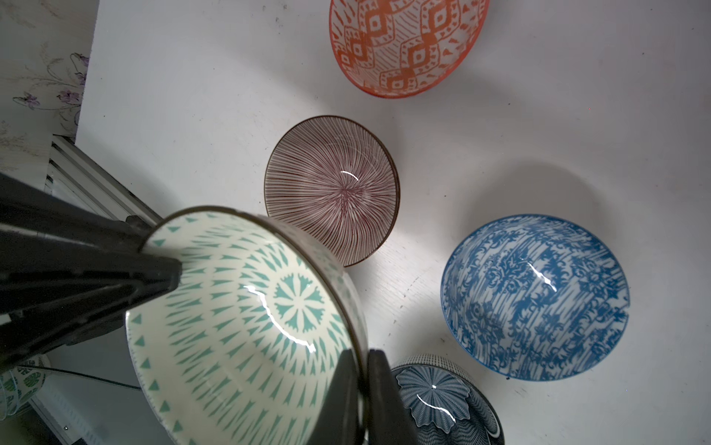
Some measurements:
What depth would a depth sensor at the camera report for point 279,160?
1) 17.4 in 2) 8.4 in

2)

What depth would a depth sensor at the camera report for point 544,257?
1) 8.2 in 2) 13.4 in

1)

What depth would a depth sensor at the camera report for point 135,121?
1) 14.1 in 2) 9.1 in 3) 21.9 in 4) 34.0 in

1)

